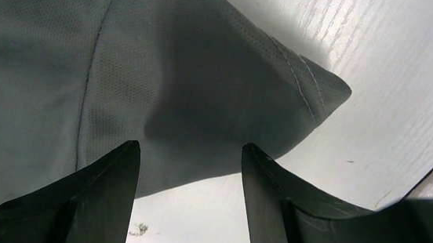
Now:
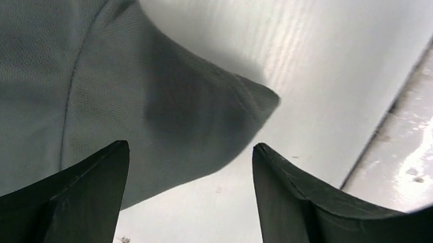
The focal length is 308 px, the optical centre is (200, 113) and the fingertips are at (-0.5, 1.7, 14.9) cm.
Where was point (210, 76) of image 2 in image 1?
[269, 54]
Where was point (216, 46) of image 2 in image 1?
[275, 15]
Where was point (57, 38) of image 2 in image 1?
out of view
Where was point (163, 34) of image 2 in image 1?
out of view
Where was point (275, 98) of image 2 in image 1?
[346, 90]
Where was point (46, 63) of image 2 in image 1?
[67, 20]
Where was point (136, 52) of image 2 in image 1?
[177, 14]
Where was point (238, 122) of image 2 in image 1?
[292, 116]
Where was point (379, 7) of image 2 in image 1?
out of view
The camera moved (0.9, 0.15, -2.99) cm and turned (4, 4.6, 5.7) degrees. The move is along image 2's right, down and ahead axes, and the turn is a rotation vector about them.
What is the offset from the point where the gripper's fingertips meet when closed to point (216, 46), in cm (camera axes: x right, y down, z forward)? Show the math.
Match in image 1: (275, 15)
Lens distortion: small
Corrected for the turn = (275, 15) rotated by (-4, -4.6, -5.7) degrees = (239, 34)
Shift in x = 239 − 216 = 23 px
Pixels from centre = 239 − 200 = 39 px
Depth = (focal length × move right − pixels from centre × move ahead) / shift = (308 × 0.9 − 39 × (-2.99)) / 23 = (277.2 − (-116.61)) / 23 = 393.81 / 23 = 17.1 cm
Right of the camera = (x − centre x) × depth / focal length = (216 − 200) × 17.1 / 308 = 0.9 cm
Down from the camera = (y − centre y) × depth / focal length = (46 − 113) × 17.1 / 308 = -3.7 cm
From the fingertips = (right, down, depth) − fingertips = (0.9, -3.7, 17.1) − (-0.5, 1.7, 14.9) = (1.4, -5.4, 2.2) cm
Between the fingers? no
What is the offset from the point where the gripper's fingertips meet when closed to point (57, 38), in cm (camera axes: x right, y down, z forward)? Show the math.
Match in image 1: out of view, so can't triangulate
Depth by eye ≈ 16.0 cm
Right of the camera = (x − centre x) × depth / focal length = (57 − 200) × 16.0 / 308 = -7.4 cm
Down from the camera = (y − centre y) × depth / focal length = (38 − 113) × 16.0 / 308 = -3.9 cm
From the fingertips = (right, down, depth) − fingertips = (-7.4, -3.9, 16.0) − (-0.5, 1.7, 14.9) = (-6.9, -5.6, 1.1) cm
Between the fingers? no
